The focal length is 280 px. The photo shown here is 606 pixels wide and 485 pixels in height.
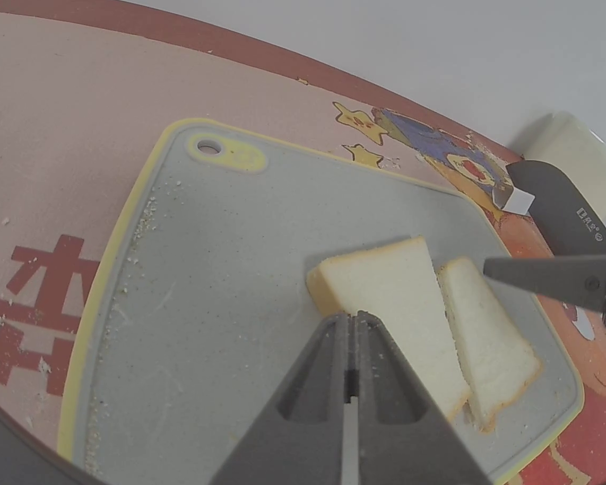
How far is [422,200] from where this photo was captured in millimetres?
192

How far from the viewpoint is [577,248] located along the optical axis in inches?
8.05

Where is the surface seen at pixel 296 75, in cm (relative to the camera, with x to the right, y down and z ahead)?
(-1.0, -17.5, 26.2)

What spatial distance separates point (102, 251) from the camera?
0.305 ft

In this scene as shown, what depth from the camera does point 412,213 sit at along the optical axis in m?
0.176

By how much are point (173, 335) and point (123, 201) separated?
0.196 ft

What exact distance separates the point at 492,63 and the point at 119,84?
20.61 inches

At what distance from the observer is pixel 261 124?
179mm

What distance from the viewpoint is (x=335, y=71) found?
1.058 ft

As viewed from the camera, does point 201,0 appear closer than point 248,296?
No

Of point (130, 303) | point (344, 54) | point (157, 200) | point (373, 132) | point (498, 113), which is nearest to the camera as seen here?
point (130, 303)

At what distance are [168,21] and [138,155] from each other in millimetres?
236

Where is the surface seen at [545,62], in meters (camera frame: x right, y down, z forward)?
(0.466, -0.320, 0.334)

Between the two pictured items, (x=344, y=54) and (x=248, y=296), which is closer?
(x=248, y=296)

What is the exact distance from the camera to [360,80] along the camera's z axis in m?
0.338

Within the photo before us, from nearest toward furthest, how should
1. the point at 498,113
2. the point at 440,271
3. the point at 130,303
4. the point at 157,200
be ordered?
the point at 130,303 → the point at 157,200 → the point at 440,271 → the point at 498,113

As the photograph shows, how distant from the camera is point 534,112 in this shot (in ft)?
1.395

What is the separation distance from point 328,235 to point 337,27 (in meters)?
0.316

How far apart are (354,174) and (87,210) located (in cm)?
14.9

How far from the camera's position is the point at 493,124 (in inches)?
17.44

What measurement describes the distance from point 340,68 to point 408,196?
259mm

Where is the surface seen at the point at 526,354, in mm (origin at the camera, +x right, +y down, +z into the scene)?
(109, 64, 115)

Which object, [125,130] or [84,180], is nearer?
[84,180]
